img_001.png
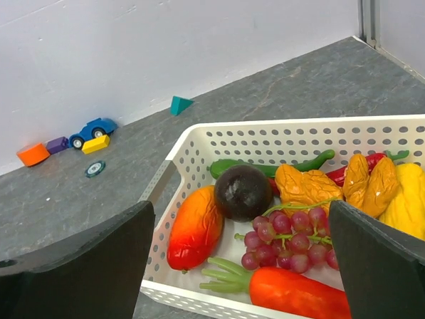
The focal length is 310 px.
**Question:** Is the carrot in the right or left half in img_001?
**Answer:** Right.

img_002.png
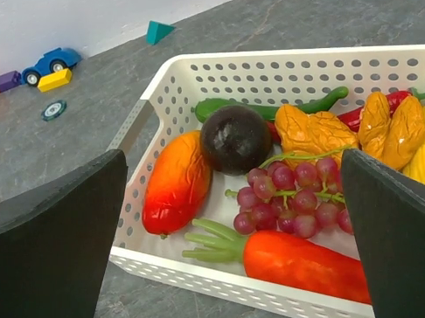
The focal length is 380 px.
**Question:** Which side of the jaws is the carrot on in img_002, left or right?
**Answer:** Right.

